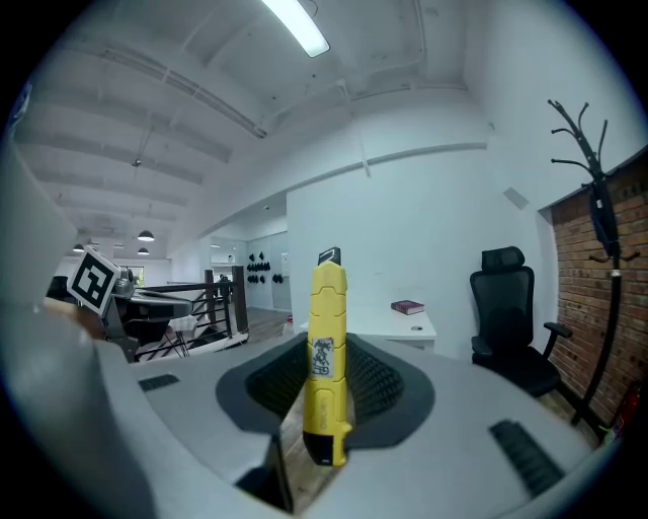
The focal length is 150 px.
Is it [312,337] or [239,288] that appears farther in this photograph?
[239,288]

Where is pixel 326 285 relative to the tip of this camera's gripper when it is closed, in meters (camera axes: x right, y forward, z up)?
(0.007, 0.011, 0.033)

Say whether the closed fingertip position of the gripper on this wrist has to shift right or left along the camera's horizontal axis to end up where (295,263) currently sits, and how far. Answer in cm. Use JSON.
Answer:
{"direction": "left", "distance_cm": 36.3}

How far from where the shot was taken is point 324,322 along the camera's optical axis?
4.20 inches

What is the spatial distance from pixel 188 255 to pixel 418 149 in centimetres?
550.8

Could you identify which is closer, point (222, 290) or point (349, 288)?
point (349, 288)

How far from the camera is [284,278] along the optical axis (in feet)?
14.03

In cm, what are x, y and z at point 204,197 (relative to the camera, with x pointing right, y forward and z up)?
(-319.5, 319.1, 161.2)

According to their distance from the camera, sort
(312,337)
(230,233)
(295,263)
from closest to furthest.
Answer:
(312,337) → (295,263) → (230,233)

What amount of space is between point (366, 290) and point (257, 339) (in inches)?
87.91

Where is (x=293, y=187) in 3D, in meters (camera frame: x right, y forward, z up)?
(-0.423, 1.786, 0.901)

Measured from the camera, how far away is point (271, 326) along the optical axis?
3.10 metres

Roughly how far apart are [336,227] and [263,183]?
139.1 centimetres

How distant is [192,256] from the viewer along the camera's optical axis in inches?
142.76

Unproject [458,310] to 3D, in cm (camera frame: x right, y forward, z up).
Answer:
(108.3, 100.0, -42.6)

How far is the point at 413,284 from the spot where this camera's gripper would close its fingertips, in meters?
1.32

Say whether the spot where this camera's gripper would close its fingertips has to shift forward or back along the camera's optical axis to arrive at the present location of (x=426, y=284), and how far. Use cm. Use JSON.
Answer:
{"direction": "forward", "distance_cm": 103.2}

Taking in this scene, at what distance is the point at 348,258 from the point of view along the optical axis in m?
1.46

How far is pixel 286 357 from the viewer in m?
0.08

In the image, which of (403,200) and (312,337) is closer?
(312,337)

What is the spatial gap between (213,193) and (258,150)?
5.443 ft

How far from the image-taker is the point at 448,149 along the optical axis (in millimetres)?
1044

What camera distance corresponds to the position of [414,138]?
3.764ft

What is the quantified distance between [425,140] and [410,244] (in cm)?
105.1

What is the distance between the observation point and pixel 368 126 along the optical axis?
136.2cm

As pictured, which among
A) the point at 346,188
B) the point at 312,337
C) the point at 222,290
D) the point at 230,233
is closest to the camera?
the point at 312,337
